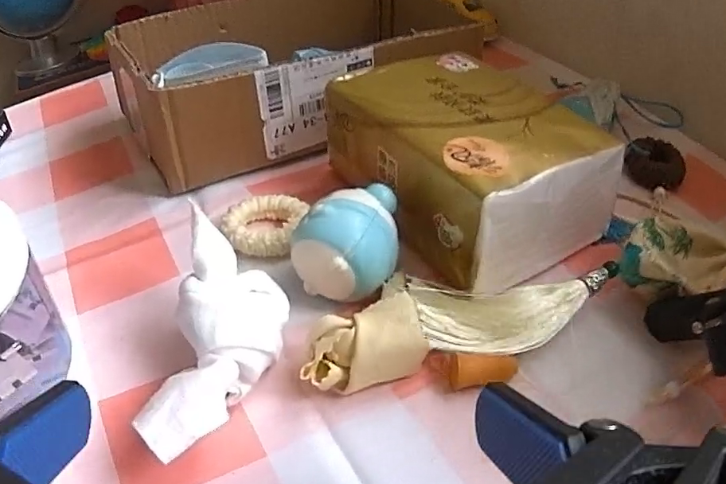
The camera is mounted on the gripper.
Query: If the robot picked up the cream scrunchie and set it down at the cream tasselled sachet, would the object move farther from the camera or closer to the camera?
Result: closer
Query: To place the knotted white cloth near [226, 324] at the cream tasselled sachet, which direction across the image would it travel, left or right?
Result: right
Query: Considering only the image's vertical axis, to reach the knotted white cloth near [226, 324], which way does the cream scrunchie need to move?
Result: down
